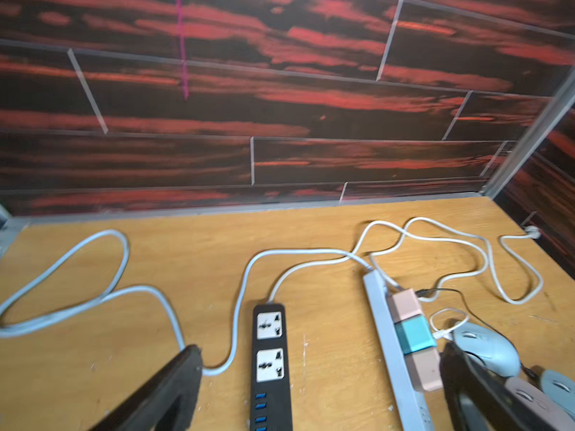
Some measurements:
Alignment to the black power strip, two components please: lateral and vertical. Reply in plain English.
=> Needs 5.9 cm to the left and 21.6 cm down to point at the black power strip.
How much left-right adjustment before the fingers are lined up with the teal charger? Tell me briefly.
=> Maybe 13.7 cm to the right.
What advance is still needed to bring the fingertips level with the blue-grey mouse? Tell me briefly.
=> It's 18.9 cm.
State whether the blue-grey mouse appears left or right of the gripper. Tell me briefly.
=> Hmm, right.
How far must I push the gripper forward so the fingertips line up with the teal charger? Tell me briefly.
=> About 17.0 cm along the axis.
